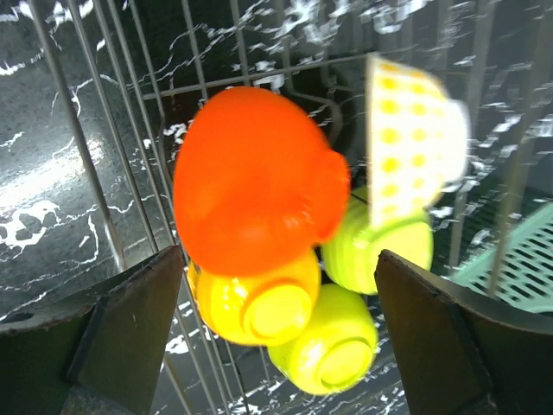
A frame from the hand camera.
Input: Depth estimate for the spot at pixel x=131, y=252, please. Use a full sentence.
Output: Measured from the camera, the spot at pixel x=131, y=252 is 271 millimeters away.
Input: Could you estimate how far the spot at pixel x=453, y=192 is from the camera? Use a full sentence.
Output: Measured from the camera, the spot at pixel x=453, y=192 is 380 millimeters away.
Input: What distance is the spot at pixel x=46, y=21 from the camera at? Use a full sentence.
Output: The spot at pixel x=46, y=21 lies at roughly 198 millimeters from the camera.
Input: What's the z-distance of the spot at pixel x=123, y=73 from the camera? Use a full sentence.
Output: The spot at pixel x=123, y=73 is at a depth of 222 millimeters.
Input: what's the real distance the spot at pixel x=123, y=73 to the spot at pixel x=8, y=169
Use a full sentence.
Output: The distance of the spot at pixel x=123, y=73 from the spot at pixel x=8, y=169 is about 98 millimeters.
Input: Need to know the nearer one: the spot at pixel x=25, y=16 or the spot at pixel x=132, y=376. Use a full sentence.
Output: The nearer to the camera, of the spot at pixel x=25, y=16 and the spot at pixel x=132, y=376, is the spot at pixel x=132, y=376.
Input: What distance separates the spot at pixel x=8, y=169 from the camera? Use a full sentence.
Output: Seen from the camera, the spot at pixel x=8, y=169 lies at a depth of 219 millimeters.
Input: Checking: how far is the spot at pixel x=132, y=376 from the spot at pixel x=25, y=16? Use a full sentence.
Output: In the real scene, the spot at pixel x=132, y=376 and the spot at pixel x=25, y=16 are separated by 214 millimeters, point to point.
